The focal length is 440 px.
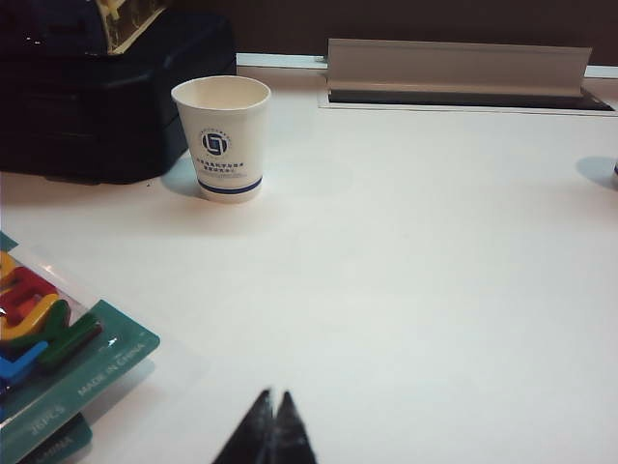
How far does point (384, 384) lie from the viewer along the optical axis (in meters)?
0.235

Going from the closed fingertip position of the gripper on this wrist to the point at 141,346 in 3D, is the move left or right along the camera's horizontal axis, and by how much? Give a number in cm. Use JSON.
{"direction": "left", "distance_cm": 7.7}

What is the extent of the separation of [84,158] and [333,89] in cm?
34.6

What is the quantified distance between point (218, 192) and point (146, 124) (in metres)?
0.083

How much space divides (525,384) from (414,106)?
1.311 ft

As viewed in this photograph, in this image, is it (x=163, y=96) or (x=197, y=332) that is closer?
(x=197, y=332)

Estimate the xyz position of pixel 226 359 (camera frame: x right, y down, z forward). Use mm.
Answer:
(-50, 70, 244)

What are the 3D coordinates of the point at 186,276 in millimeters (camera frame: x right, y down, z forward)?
(-88, 29, 296)

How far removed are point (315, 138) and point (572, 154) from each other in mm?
272

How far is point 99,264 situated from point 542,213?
0.349 m

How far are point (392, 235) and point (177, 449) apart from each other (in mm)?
209

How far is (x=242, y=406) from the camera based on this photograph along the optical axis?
0.727ft

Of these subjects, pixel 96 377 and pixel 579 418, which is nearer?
pixel 96 377

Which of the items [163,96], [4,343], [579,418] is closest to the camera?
[4,343]

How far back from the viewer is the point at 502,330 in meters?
0.269

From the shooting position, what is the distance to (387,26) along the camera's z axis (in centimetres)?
62.0

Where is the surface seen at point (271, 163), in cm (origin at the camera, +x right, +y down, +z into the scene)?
(-4.4, -6.7, 42.5)

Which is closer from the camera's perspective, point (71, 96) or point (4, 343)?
point (4, 343)

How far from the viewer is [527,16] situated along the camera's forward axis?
61.5cm

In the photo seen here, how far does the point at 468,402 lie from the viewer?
22.8 cm

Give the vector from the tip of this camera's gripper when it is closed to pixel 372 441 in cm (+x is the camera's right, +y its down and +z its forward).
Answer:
(3.5, 6.1, 11.5)

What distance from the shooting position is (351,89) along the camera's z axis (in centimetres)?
60.4

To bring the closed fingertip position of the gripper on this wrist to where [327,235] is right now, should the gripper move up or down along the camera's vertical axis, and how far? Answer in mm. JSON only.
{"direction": "up", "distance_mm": 36}

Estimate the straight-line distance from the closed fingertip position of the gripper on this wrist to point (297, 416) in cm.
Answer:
13.5

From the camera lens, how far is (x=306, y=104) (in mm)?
551

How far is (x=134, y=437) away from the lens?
207mm

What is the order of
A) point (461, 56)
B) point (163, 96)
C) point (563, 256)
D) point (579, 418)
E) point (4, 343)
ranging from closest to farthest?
point (4, 343) → point (579, 418) → point (563, 256) → point (163, 96) → point (461, 56)
